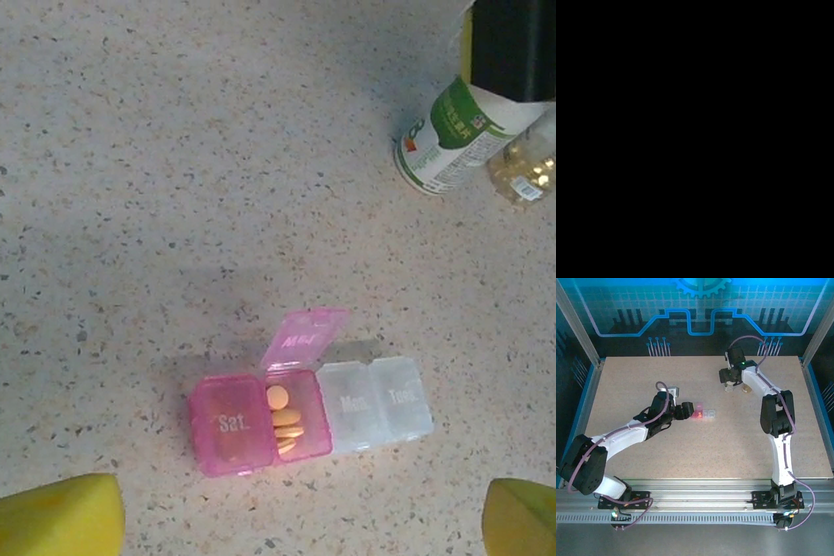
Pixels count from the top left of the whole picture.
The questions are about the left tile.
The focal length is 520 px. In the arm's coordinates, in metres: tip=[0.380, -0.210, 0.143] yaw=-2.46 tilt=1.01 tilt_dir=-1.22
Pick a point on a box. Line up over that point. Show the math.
Box: pixel (308, 411)
Where the gripper would land: (146, 536)
Error right in the picture ~ 0.057 m
Error up in the picture ~ 0.051 m
Picture right, in the arm's axes = (cos(yaw), sin(yaw)) = (cos(-2.46), sin(-2.46)) = (-0.777, -0.630)
Picture up, in the arm's axes = (-sin(yaw), cos(yaw)) = (0.630, -0.777)
Move = error right * picture right + error up * picture up = 0.057 * (-0.777, -0.630) + 0.051 * (0.630, -0.777) = (-0.012, -0.076) m
Goal = tip + move = (0.380, -0.210) + (-0.012, -0.076) = (0.368, -0.286) m
Distance to move = sqrt((-0.012)**2 + (-0.076)**2) = 0.077 m
Lined up to begin with (within 0.02 m)? 0.077 >= 0.02, so no
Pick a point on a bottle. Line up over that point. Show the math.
Bottle: pixel (453, 133)
Where the gripper would land: (146, 536)
Error right in the picture ~ 0.137 m
Error up in the picture ~ 0.223 m
Picture right, in the arm's axes = (cos(yaw), sin(yaw)) = (cos(-2.46), sin(-2.46)) = (-0.777, -0.630)
Picture up, in the arm's axes = (-sin(yaw), cos(yaw)) = (0.630, -0.777)
Move = error right * picture right + error up * picture up = 0.137 * (-0.777, -0.630) + 0.223 * (0.630, -0.777) = (0.034, -0.260) m
Goal = tip + move = (0.380, -0.210) + (0.034, -0.260) = (0.414, -0.470) m
Distance to move = sqrt(0.034**2 + (-0.260)**2) = 0.262 m
Lined up to begin with (within 0.02 m)? 0.262 >= 0.02, so no
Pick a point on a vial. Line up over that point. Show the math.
Vial: pixel (546, 151)
Where the gripper would land: (146, 536)
Error right in the picture ~ 0.224 m
Error up in the picture ~ 0.248 m
Picture right, in the arm's axes = (cos(yaw), sin(yaw)) = (cos(-2.46), sin(-2.46)) = (-0.777, -0.630)
Picture up, in the arm's axes = (-sin(yaw), cos(yaw)) = (0.630, -0.777)
Move = error right * picture right + error up * picture up = 0.224 * (-0.777, -0.630) + 0.248 * (0.630, -0.777) = (-0.018, -0.334) m
Goal = tip + move = (0.380, -0.210) + (-0.018, -0.334) = (0.362, -0.544) m
Distance to move = sqrt((-0.018)**2 + (-0.334)**2) = 0.334 m
Lined up to begin with (within 0.02 m)? 0.334 >= 0.02, so no
